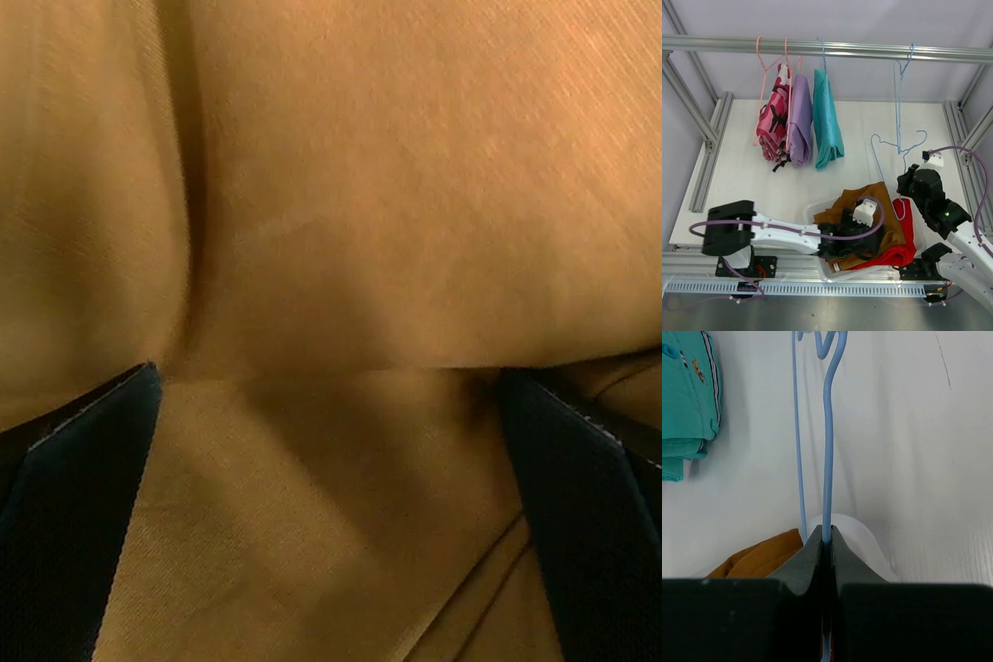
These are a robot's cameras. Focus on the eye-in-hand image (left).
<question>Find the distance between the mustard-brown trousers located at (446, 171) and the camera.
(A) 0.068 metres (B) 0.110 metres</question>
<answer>(B) 0.110 metres</answer>
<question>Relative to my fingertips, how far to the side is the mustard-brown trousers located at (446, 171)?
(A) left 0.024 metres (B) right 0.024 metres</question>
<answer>(B) right 0.024 metres</answer>
